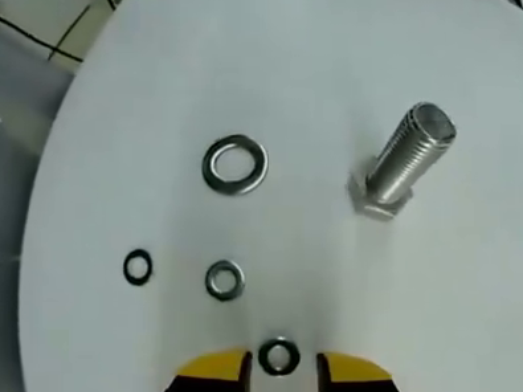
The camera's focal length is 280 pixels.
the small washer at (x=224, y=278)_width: 2 centimetres
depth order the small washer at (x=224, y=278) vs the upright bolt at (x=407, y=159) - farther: The small washer
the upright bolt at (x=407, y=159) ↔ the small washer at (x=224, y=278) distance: 9 centimetres
